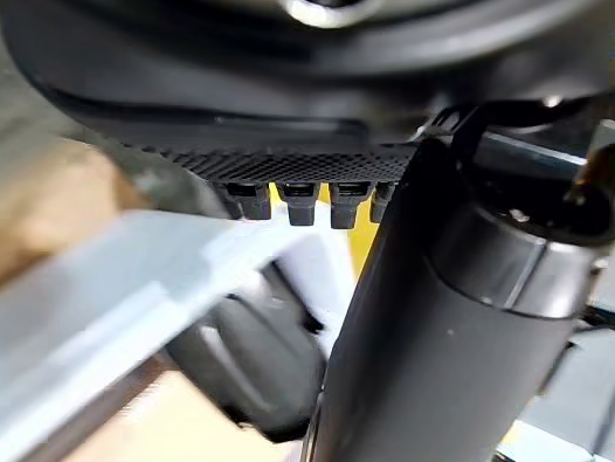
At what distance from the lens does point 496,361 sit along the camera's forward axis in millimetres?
58

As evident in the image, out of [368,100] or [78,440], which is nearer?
[368,100]

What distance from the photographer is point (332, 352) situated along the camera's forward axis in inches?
3.16

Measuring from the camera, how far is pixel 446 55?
45 millimetres

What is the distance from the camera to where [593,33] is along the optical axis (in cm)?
4.2

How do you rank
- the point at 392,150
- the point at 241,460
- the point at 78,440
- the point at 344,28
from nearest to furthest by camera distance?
the point at 344,28 < the point at 392,150 < the point at 78,440 < the point at 241,460

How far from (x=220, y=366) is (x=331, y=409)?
1.047ft

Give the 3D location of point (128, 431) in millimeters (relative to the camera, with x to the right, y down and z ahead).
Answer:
(-166, 186, 325)

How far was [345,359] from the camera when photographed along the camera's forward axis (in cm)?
7.3

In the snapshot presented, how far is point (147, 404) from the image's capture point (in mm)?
333

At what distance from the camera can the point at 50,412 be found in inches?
8.12

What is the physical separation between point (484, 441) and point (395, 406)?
21 millimetres

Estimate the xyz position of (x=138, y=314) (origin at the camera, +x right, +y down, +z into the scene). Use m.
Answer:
(-0.112, 0.056, 0.239)

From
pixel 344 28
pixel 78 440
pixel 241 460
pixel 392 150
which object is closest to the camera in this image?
pixel 344 28

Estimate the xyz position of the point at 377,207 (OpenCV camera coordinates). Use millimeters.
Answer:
(30, -10, 152)

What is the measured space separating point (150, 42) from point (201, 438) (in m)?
0.42

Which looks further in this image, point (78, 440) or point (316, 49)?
point (78, 440)

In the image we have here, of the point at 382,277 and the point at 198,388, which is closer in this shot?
the point at 382,277

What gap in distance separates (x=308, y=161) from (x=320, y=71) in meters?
0.04

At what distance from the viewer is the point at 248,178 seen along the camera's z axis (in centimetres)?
10.0

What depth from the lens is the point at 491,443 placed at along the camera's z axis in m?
0.07

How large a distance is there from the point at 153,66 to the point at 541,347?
0.07m

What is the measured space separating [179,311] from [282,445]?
12.66 inches
